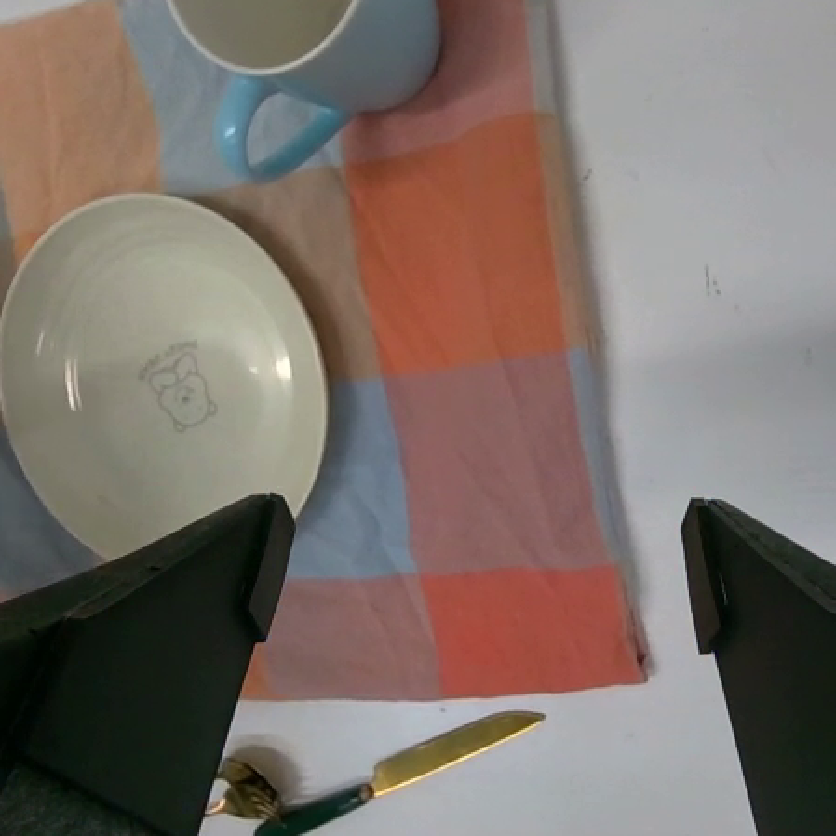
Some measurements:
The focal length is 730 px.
<question>Work out how far left or right the plate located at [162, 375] is from the claw.</question>
<answer>18.4 centimeters to the left</answer>
<question>How far left/right must the TCP travel to sit in line with the cloth located at [455, 566]?</question>
<answer>2.3 centimeters to the left</answer>
<question>Compute the lateral displacement of the knife located at [410, 766] from the center of the fingertips.</question>
<answer>5.0 centimeters to the left</answer>
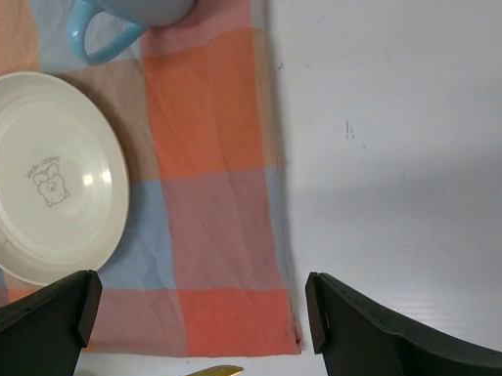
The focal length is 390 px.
<question>Work out how far left or right the plate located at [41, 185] is from the claw.</question>
<answer>16.8 centimeters to the left</answer>
<question>How far left/right must the TCP travel to sit in line with the cloth located at [195, 283]?</question>
<answer>1.4 centimeters to the left</answer>
<question>Compute the lateral displacement of the mug from the center of the fingertips.</question>
<answer>4.2 centimeters to the left</answer>
